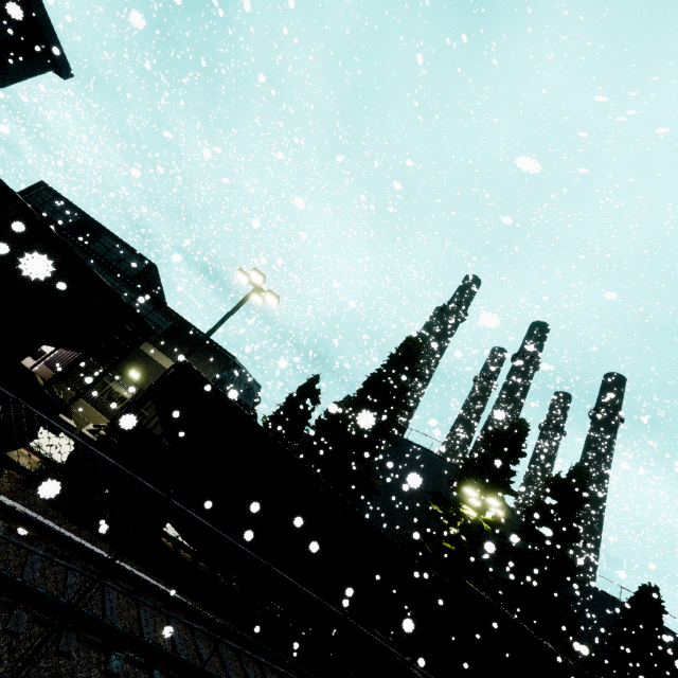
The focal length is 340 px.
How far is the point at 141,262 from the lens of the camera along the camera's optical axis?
78.3 feet

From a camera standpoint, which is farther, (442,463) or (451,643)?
(442,463)

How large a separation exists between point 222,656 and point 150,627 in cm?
192

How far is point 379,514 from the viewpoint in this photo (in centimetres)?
2556

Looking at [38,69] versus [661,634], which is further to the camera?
[661,634]

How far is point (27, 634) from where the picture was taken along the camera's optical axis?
4137 millimetres

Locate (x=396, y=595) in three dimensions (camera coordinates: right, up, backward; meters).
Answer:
(2.10, -9.34, -12.32)

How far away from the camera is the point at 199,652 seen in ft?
21.3

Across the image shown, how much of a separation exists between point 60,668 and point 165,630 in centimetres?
228

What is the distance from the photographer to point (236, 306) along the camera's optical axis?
15453mm

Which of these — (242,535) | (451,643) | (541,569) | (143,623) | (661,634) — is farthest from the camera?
(541,569)

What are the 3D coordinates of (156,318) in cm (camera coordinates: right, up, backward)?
(-1042, 118, -1933)

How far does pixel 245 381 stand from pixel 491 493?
59.1 ft

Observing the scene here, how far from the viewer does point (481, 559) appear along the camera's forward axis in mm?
24547

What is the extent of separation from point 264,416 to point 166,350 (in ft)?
21.5

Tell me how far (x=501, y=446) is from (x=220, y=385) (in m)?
18.4

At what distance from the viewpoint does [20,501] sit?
719 centimetres

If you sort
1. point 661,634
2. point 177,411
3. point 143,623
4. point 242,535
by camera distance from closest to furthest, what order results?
point 143,623, point 177,411, point 242,535, point 661,634

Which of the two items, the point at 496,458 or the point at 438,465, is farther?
the point at 438,465

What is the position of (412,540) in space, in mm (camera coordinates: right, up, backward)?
(4245, -11636, -19547)

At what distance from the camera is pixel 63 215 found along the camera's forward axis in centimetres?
2405

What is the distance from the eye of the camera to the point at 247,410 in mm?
33094

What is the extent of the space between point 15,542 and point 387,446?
25.2 m
